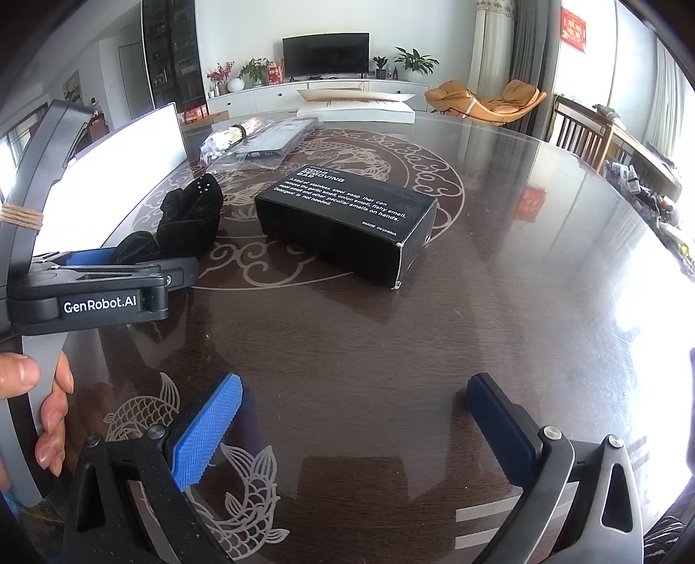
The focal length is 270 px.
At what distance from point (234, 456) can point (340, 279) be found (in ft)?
0.38

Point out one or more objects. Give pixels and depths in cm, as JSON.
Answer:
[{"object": "dark glossy table", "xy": [500, 330], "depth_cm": 13.8}]

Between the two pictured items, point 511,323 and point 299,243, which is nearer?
point 511,323

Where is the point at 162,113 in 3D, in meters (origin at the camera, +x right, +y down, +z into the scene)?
(-0.255, -0.251, 0.226)

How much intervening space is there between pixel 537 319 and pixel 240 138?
0.41 meters

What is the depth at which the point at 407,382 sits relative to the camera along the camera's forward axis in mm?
122

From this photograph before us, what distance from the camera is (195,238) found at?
160mm

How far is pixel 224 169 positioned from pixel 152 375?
25.9 cm

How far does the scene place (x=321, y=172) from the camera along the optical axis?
18.0 cm

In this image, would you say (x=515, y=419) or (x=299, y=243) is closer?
(x=515, y=419)

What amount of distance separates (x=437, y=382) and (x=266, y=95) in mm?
3159

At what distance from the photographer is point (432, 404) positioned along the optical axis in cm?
11.4

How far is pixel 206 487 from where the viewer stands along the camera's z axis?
0.09 metres

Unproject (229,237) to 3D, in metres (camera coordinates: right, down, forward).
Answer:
(-0.097, -0.048, 0.193)

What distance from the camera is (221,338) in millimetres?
137

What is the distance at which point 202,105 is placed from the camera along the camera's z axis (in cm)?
212.8

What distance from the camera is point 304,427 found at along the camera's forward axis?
0.357 feet

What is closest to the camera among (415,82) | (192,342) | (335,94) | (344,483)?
(344,483)
